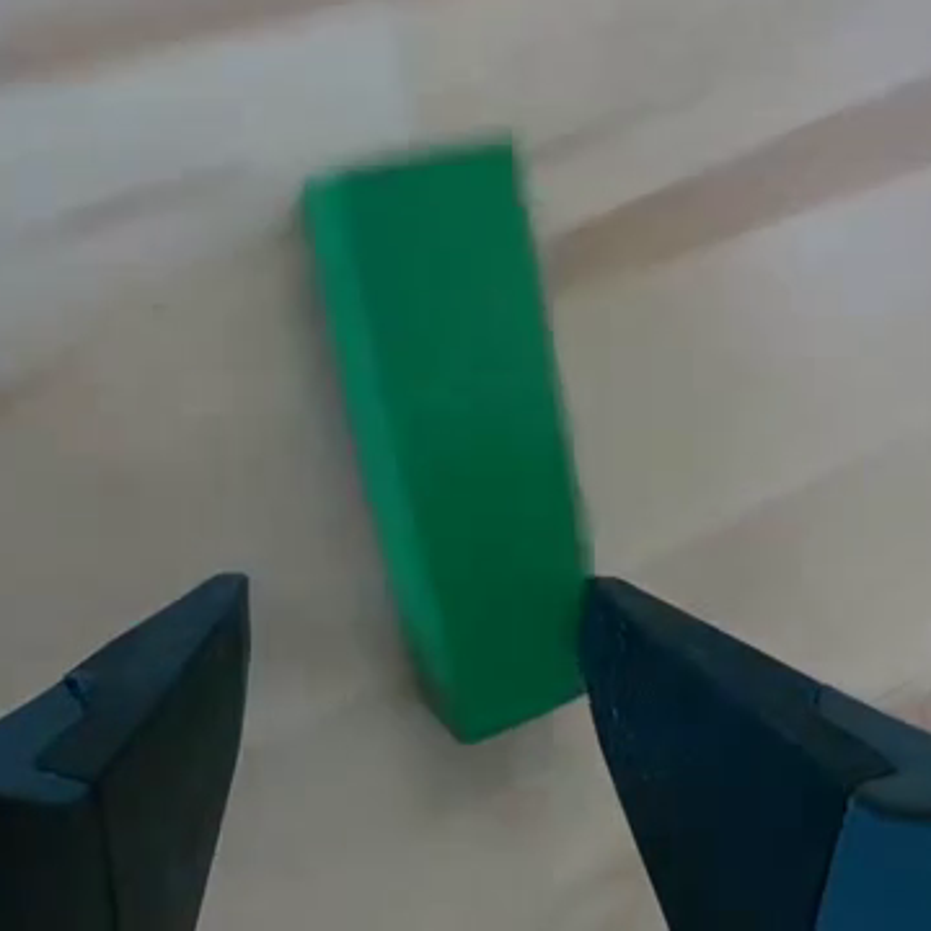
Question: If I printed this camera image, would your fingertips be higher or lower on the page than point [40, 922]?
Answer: Higher.

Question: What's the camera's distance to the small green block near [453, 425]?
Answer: 106 millimetres.

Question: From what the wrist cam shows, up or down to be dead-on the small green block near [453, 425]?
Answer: Up.

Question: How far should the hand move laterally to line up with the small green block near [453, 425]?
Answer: Right by 3 millimetres.

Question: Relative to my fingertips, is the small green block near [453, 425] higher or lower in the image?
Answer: Higher.

